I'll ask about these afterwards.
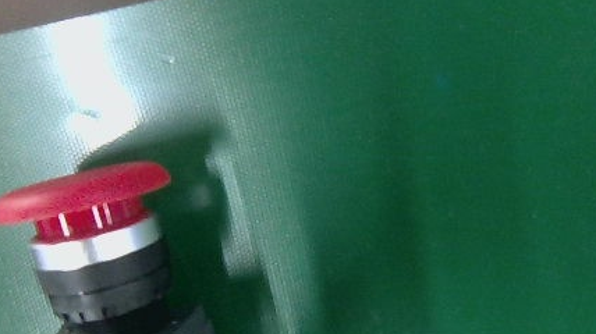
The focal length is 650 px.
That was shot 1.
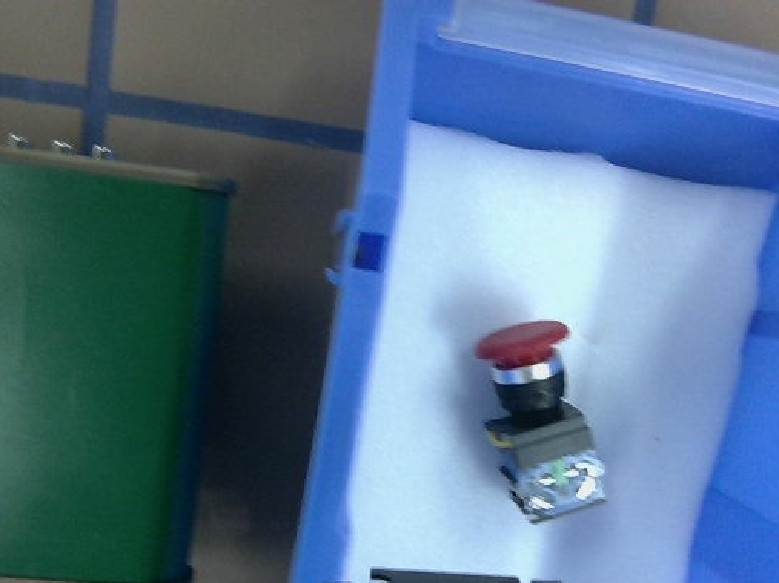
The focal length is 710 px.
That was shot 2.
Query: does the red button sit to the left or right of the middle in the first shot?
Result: left
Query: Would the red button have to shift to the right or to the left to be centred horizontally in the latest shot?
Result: left
